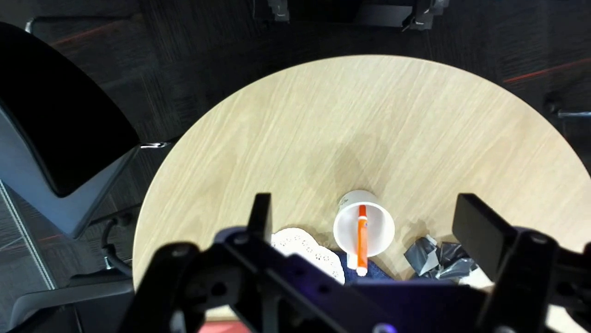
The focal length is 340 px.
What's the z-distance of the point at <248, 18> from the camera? Around 1214 millimetres.
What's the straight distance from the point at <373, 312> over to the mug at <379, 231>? Approximately 512 millimetres.
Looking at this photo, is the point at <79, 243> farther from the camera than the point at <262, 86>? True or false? true
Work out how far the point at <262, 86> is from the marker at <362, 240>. I get 294 millimetres.
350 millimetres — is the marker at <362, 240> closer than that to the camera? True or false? false
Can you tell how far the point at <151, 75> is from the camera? Roughly 1282 millimetres.
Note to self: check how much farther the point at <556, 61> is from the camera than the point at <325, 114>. 644 millimetres more distance.
